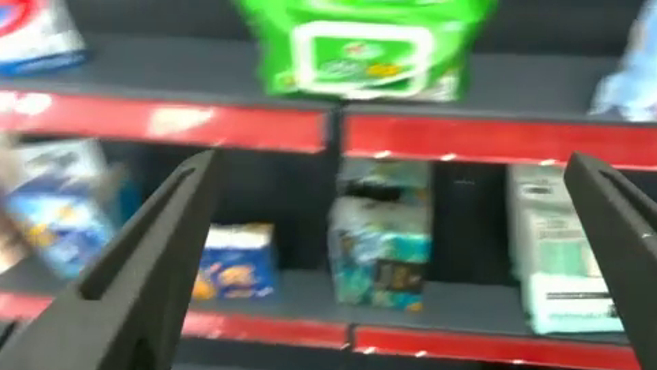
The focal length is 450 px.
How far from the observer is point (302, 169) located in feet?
2.797

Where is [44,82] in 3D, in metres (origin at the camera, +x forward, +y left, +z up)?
(0.491, 0.295, 0.107)

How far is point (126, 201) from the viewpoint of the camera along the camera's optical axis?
2.371ft

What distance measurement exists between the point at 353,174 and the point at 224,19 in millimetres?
274

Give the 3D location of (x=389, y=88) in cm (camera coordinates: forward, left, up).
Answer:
(42.2, -6.0, 9.2)

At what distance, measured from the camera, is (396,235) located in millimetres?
590

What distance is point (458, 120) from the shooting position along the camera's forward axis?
1.382 feet

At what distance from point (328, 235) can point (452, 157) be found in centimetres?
42.1

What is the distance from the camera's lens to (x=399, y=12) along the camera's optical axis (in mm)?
378

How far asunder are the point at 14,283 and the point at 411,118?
731mm

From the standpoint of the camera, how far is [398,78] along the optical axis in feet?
1.356

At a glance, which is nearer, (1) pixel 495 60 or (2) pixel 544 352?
(1) pixel 495 60

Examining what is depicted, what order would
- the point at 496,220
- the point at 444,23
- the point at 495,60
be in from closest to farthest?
the point at 444,23 < the point at 495,60 < the point at 496,220

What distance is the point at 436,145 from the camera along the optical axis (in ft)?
1.411

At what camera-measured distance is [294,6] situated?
0.386 m

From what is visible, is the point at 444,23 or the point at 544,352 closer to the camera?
the point at 444,23

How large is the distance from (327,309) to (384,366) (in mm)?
360

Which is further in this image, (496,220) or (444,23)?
(496,220)

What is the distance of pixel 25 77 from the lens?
0.503 meters

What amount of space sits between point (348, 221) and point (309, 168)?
0.268 metres

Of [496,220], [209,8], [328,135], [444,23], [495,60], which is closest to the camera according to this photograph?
[444,23]

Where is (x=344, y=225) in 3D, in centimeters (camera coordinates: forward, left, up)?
(60.0, -2.4, -5.5)

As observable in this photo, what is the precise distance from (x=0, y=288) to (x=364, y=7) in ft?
2.494
